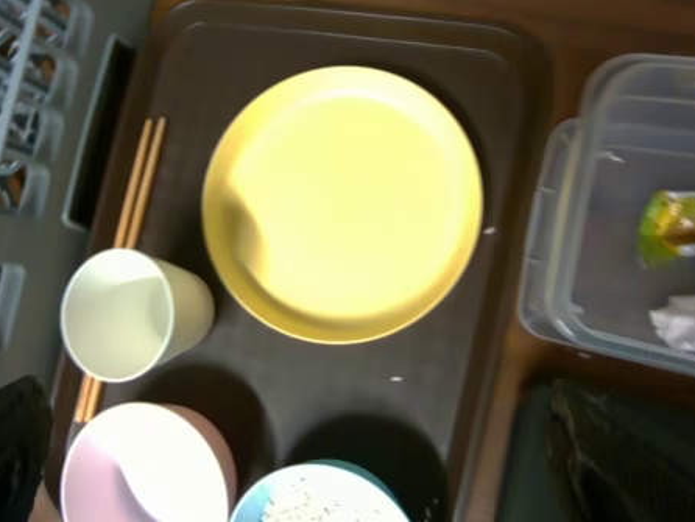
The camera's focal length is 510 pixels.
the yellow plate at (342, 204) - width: 185 mm.
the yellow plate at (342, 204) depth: 350 mm.
